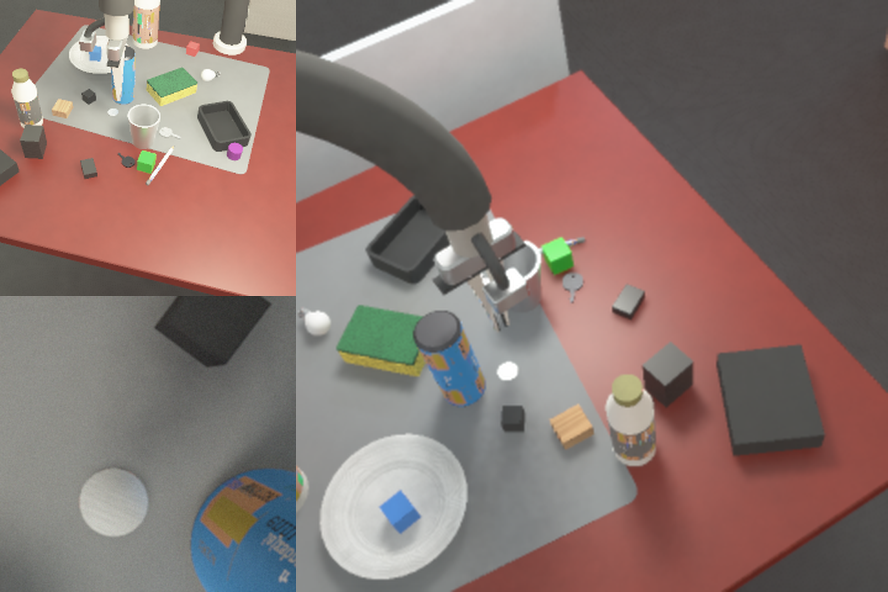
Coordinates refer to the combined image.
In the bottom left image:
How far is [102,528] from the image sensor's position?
0.615ft

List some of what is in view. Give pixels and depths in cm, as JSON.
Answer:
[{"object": "coin", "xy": [114, 502], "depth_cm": 18.7}, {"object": "cube", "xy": [212, 315], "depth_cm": 16.4}]

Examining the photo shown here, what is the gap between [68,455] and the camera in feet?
0.607

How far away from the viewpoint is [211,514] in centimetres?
17.7

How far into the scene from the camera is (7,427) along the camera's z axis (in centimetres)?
18.0

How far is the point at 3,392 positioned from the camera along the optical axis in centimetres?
17.9

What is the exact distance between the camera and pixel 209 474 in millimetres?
193
